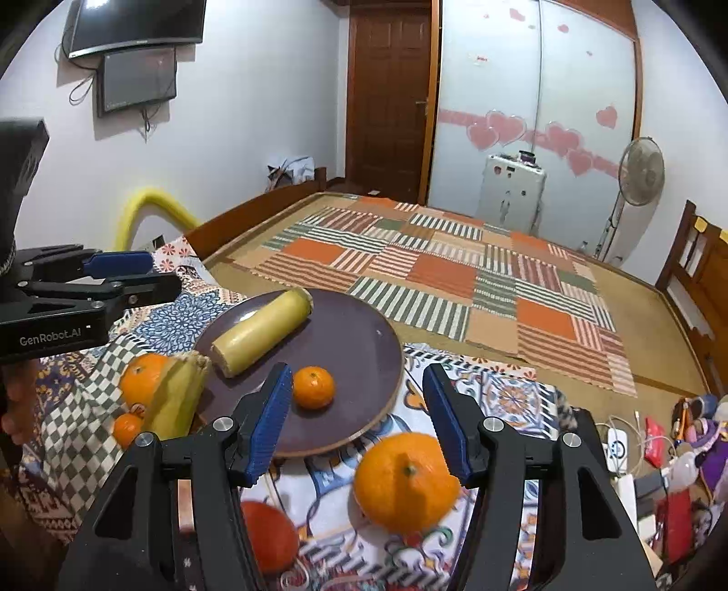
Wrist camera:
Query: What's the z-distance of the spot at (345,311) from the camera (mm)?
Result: 295 millimeters
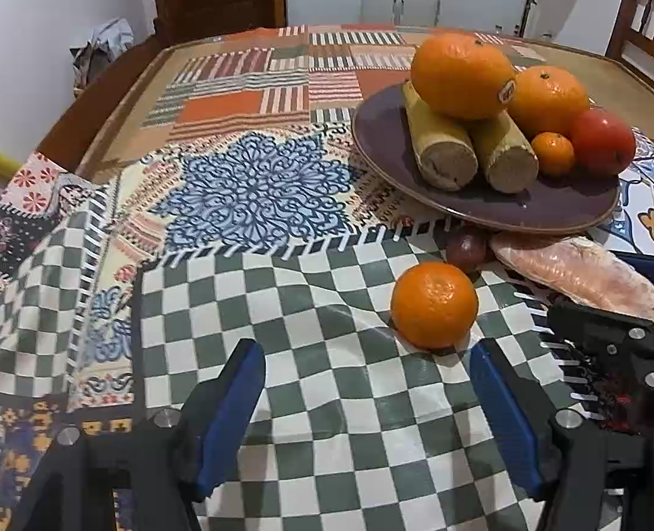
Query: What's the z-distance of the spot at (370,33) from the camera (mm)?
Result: 1008 millimeters
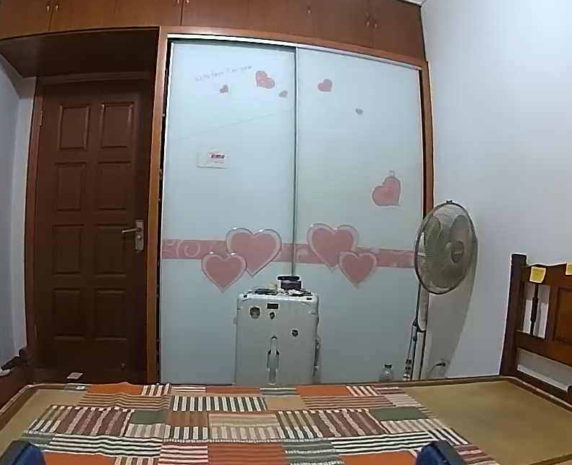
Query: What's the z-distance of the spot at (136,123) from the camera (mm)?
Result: 2792 millimeters
